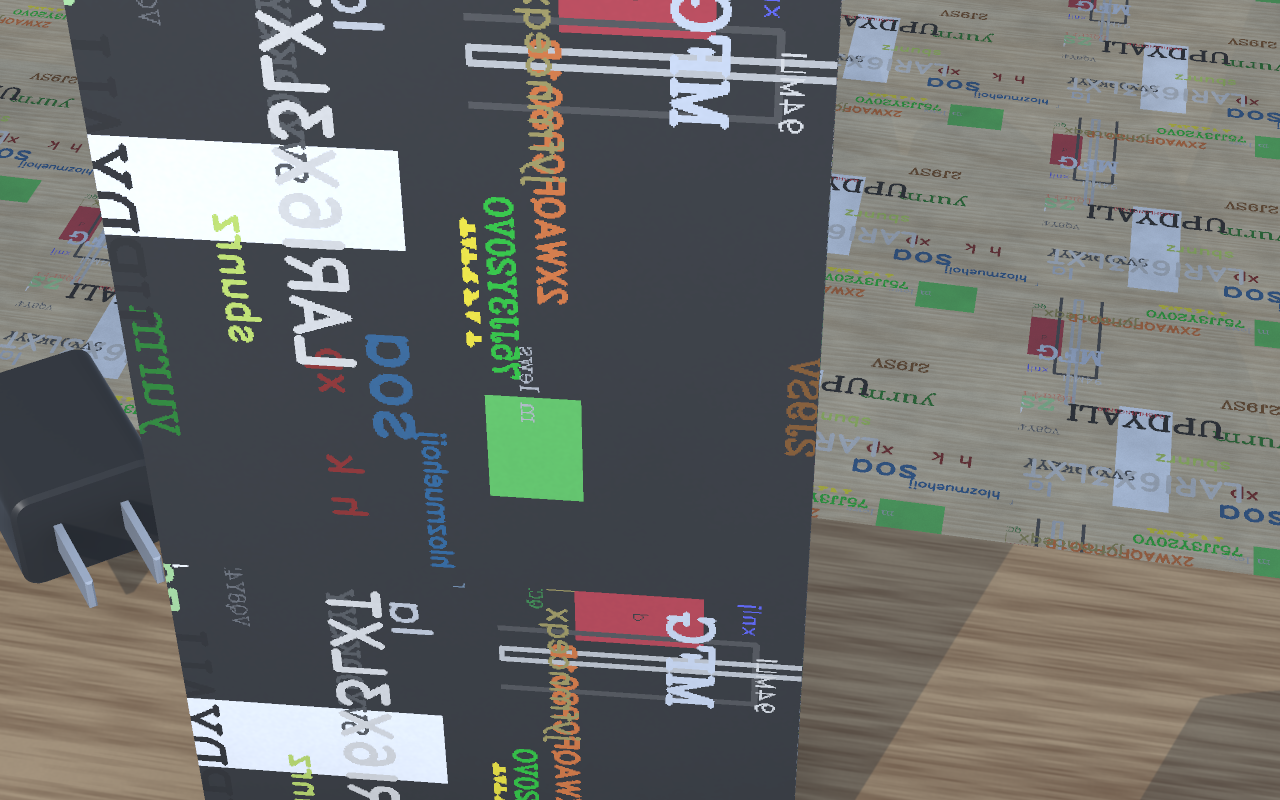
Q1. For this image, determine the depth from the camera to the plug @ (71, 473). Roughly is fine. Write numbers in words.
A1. Four hundred forty millimetres

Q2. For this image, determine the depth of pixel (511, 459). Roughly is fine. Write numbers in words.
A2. Three hundred thirty-four millimetres

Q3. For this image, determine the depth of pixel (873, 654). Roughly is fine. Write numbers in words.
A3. Four hundred thirty-three millimetres

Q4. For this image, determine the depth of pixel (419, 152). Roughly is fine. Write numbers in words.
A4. Three hundred three millimetres

